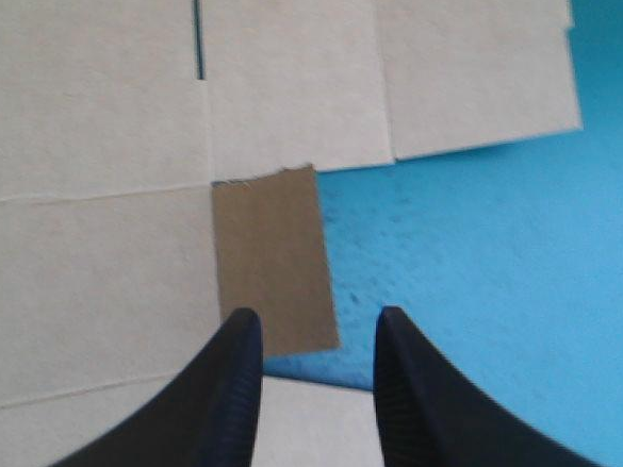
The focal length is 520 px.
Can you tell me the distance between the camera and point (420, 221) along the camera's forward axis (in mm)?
306

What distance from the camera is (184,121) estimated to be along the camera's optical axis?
28.9cm

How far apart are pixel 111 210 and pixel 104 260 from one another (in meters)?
0.03

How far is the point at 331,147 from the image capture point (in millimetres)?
300

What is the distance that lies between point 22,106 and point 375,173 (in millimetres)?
194

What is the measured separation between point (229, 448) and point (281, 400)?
0.666ft

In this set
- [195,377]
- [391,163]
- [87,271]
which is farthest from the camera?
[391,163]

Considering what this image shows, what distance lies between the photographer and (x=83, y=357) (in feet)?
0.87

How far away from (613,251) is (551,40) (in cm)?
13.7

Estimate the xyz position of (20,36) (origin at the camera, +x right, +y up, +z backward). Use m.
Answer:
(-0.157, 0.106, -0.281)

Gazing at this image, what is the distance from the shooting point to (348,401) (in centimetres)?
28.7

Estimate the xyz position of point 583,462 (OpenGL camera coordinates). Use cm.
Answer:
(3.3, -2.8, -6.6)

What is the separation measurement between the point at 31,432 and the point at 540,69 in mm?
348

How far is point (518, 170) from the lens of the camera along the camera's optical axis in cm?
32.1

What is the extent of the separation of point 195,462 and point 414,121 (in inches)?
10.75

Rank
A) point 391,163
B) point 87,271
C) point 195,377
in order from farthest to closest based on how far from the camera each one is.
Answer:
point 391,163 → point 87,271 → point 195,377

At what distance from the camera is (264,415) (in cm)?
27.8

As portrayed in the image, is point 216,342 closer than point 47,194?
Yes

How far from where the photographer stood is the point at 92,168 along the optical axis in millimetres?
278

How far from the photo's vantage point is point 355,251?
29.7cm

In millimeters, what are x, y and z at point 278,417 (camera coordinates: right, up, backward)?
(-17, -95, -279)

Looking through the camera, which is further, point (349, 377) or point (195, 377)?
point (349, 377)

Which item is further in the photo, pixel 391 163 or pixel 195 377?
pixel 391 163
